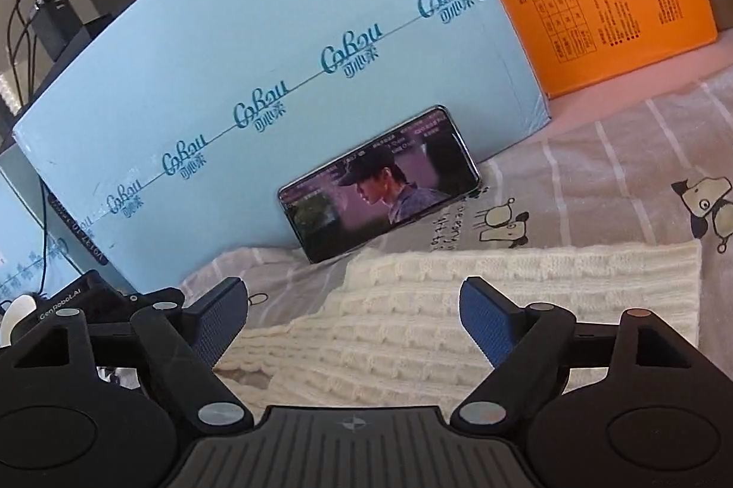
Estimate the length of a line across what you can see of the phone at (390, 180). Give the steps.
Real span ≈ 16.3 cm
Opposite edges: (294, 230), (464, 144)
Span in pixels = √((464 − 294)² + (230 − 144)²) = 191 px
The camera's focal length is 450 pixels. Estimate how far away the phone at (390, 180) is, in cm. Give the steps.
Distance = focal length × real span ÷ span in pixels = 450 × 16.3 ÷ 191 = 38.4 cm
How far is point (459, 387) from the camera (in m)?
0.187
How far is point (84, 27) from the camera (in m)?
0.376
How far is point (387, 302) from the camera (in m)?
0.254
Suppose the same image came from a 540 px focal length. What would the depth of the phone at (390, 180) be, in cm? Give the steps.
Distance = focal length × real span ÷ span in pixels = 540 × 16.3 ÷ 191 = 46.1 cm
